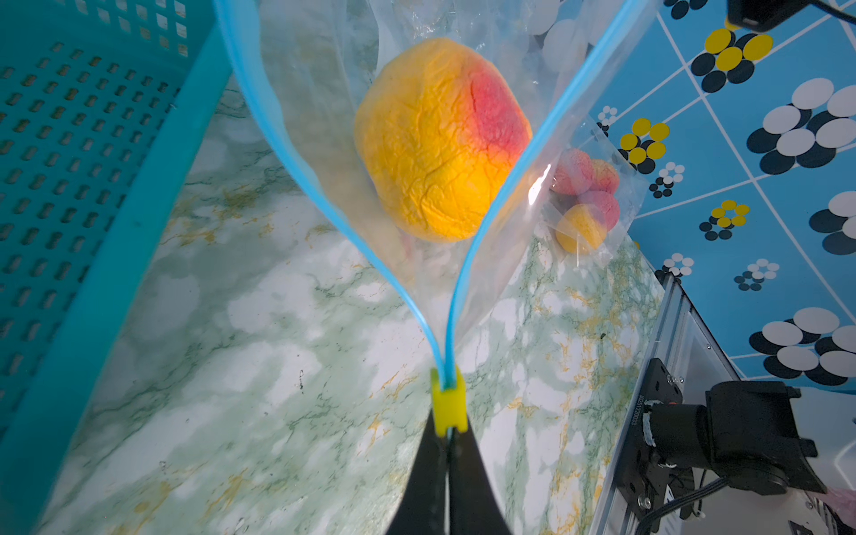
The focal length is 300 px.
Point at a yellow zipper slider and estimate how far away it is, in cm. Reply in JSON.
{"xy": [447, 403], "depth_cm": 8.8}
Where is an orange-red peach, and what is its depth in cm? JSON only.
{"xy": [440, 139], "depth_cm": 11.9}
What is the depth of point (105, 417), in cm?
16.1
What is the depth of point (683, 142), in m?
0.507
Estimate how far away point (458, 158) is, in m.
0.119
